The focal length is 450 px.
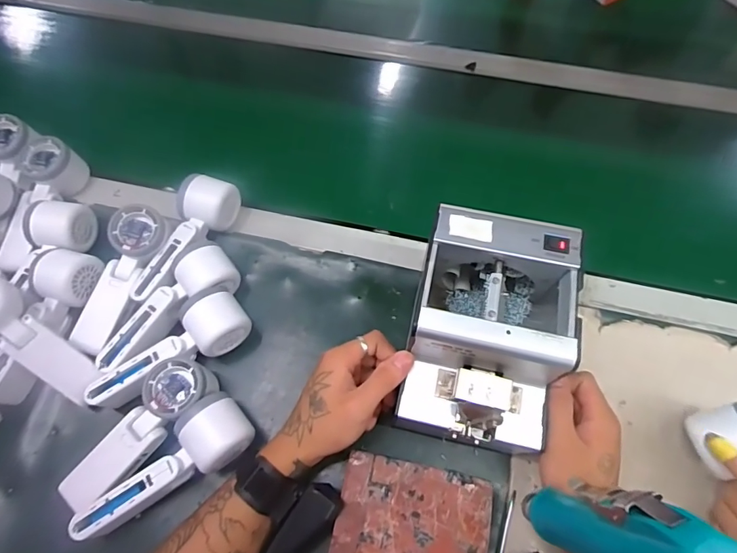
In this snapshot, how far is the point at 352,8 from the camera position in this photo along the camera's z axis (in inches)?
30.53

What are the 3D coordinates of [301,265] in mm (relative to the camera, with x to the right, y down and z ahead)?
(-78, -13, 520)

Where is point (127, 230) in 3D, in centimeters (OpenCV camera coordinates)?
(-26.0, -4.9, 48.3)

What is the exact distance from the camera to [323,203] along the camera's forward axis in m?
1.360

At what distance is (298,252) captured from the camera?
526 millimetres

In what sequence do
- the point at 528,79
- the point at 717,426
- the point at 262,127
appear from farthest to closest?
1. the point at 262,127
2. the point at 528,79
3. the point at 717,426

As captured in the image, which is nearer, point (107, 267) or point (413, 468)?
point (413, 468)

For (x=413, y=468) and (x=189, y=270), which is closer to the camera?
(x=413, y=468)

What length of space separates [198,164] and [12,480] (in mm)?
767

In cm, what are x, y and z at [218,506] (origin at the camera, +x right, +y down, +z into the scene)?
(-12.4, 19.0, 37.0)

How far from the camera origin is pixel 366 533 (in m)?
0.381

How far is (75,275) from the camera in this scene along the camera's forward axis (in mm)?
464

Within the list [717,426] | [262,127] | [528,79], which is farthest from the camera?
[262,127]

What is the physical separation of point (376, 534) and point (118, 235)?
390mm

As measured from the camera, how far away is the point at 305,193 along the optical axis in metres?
1.301

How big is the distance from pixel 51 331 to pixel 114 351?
2.51 inches

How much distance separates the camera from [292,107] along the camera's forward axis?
1.154 meters

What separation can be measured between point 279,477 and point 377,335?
0.486 ft

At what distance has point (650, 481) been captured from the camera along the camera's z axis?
1.394ft

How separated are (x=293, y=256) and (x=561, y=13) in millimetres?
654

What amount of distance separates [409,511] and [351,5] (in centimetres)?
77.3

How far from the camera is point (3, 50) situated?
1134 millimetres

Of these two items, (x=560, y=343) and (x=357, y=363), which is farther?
(x=357, y=363)
